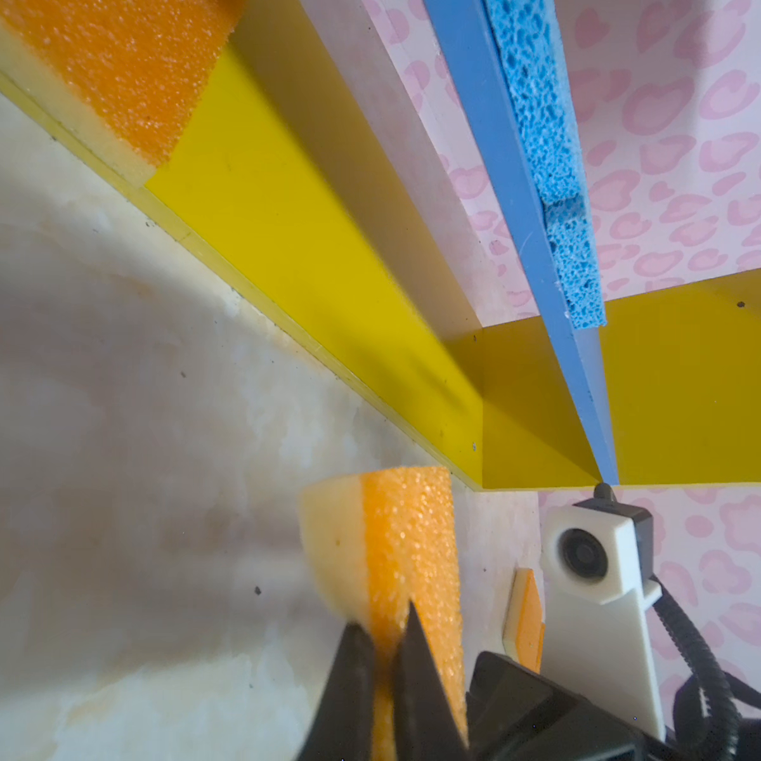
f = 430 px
In standard image coordinates, where y grows downward, which of the blue sponge at (x=520, y=61) or the orange sponge at (x=377, y=521) has the smaller y value? the blue sponge
From the camera's view, which of the two is not the leftmost: the blue sponge at (x=520, y=61) or the orange sponge at (x=377, y=521)? the blue sponge
Reading this photo left to right like a line of text, which comes first, the orange sponge at (x=377, y=521) or the blue sponge at (x=520, y=61)? the orange sponge
